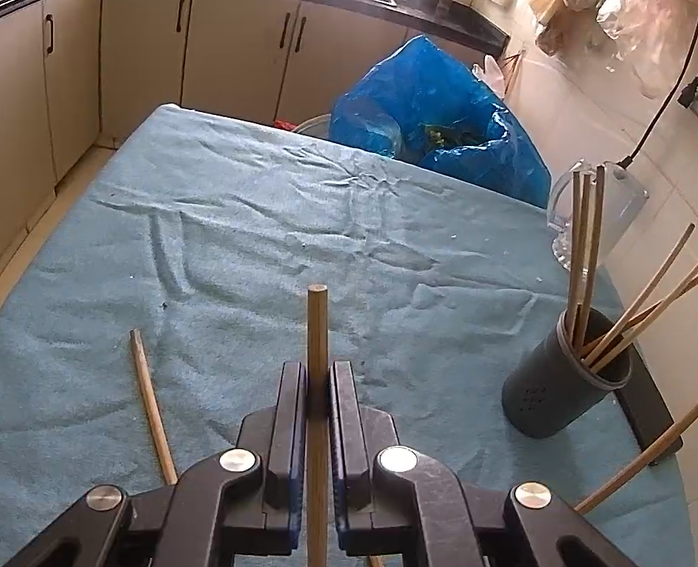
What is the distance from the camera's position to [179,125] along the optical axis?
51.6cm

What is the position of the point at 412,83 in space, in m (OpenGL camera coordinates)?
(0.127, 0.383, -0.768)

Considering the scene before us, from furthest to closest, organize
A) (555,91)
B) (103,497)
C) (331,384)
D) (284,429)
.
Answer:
(555,91)
(331,384)
(284,429)
(103,497)

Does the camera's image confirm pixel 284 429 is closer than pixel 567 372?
Yes

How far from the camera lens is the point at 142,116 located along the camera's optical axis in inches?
58.42

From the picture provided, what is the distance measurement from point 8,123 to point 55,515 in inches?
46.44

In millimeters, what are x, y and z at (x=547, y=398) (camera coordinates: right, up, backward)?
(164, -95, -321)

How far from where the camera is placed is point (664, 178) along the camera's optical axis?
595 mm

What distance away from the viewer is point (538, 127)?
1037 mm

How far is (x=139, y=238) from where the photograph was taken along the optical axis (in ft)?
1.219

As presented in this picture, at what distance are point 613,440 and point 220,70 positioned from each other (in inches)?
60.41

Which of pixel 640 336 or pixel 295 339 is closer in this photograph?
pixel 295 339

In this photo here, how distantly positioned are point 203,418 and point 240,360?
0.058 m

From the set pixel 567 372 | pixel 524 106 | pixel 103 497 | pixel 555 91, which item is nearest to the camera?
pixel 103 497

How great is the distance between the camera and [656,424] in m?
0.391

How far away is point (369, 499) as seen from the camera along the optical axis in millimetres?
75

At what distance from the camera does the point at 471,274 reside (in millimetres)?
481

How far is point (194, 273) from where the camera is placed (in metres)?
0.366

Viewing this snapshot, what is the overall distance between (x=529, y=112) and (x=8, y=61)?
145.4 centimetres

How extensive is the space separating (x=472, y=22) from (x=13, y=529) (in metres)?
1.901

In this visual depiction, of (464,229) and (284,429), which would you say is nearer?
(284,429)

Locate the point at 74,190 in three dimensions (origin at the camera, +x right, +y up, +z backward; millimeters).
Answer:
(-1051, 351, -1395)

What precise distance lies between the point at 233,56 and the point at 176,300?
1.293m
